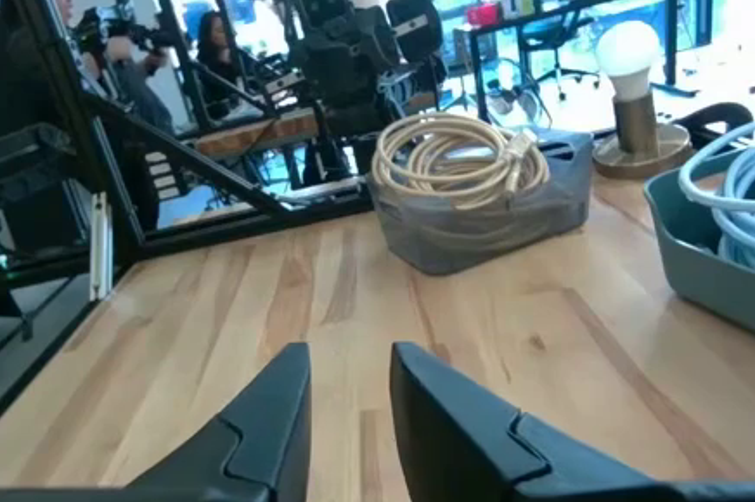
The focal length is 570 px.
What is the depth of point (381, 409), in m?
0.373
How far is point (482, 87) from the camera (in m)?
3.655
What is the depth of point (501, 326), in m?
0.425
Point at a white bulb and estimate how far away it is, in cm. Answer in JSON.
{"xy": [629, 45], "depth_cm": 57.9}
